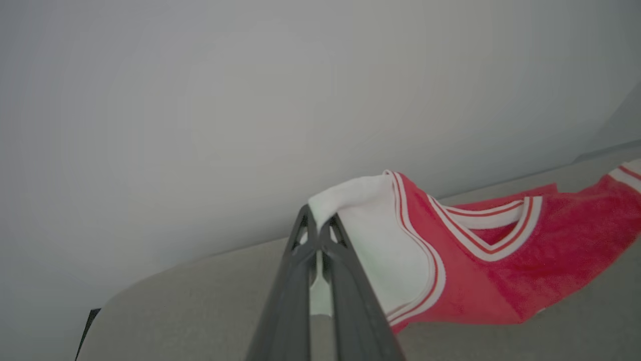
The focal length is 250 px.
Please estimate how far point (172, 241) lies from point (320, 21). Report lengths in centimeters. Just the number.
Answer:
48.1
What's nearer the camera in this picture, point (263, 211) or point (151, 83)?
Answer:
point (151, 83)
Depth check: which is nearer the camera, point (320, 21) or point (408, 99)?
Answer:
point (320, 21)
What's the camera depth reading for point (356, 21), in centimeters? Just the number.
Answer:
27.1
